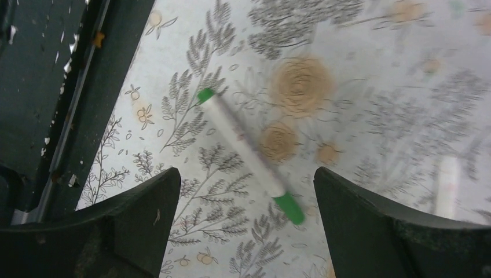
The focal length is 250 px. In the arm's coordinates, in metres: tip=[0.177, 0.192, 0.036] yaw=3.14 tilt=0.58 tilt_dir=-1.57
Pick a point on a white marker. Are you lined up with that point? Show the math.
White marker: pixel (215, 108)
Going straight down, the gripper lands at: (247, 152)
Gap right in the image ≈ -0.021 m
Gap up in the image ≈ 0.033 m
Image right, in the arm's axes = (cos(yaw), sin(yaw)) = (cos(3.14), sin(3.14)) = (-1.000, 0.002)
Image up, in the arm's axes = (-sin(yaw), cos(yaw)) = (-0.002, -1.000)
Move = gap right × image right + gap up × image up = -0.021 × (-1.000, 0.002) + 0.033 × (-0.002, -1.000) = (0.021, -0.033) m
Target = tip + move = (0.177, 0.192) + (0.021, -0.033) = (0.198, 0.159) m
Distance to move = √(0.021² + (-0.033)²) = 0.039 m
Lined up (within 0.02 m)? 0.039 ≥ 0.02, so no
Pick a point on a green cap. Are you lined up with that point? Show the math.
Green cap: pixel (285, 201)
Going straight down, the gripper lands at: (247, 152)
Gap right in the image ≈ 0.030 m
Gap up in the image ≈ -0.040 m
Image right, in the arm's axes = (cos(yaw), sin(yaw)) = (cos(3.14), sin(3.14)) = (-1.000, 0.002)
Image up, in the arm's axes = (-sin(yaw), cos(yaw)) = (-0.002, -1.000)
Move = gap right × image right + gap up × image up = 0.030 × (-1.000, 0.002) + (-0.040) × (-0.002, -1.000) = (-0.030, 0.040) m
Target = tip + move = (0.177, 0.192) + (-0.030, 0.040) = (0.147, 0.232) m
Distance to move = √((-0.030)² + 0.040²) = 0.050 m
Lined up (within 0.02 m)? 0.050 ≥ 0.02, so no
